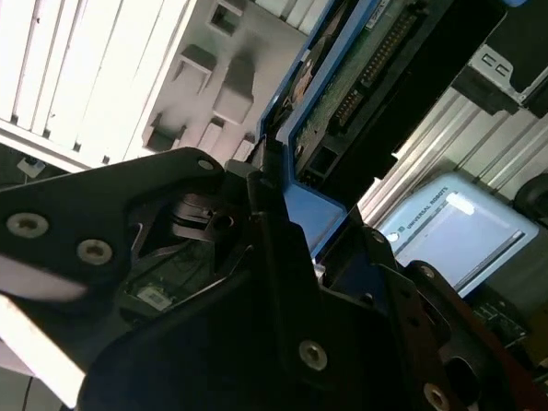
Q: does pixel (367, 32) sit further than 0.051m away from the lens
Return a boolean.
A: True
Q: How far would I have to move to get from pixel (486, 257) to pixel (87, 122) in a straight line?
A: Around 62.5cm.
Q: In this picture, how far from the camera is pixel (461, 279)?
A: Around 60.1cm.
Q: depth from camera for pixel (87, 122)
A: Around 47.6cm.
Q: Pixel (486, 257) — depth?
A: Around 57.9cm.
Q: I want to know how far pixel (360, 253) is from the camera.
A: Around 12.1cm.
